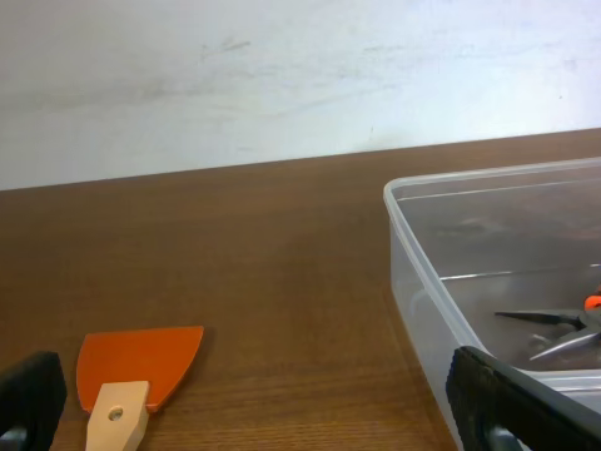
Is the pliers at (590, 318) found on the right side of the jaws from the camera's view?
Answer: Yes
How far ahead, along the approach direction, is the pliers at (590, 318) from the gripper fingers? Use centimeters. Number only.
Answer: 15.6
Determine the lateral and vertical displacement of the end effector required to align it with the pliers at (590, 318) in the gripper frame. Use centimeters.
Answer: right: 23.4; down: 11.1
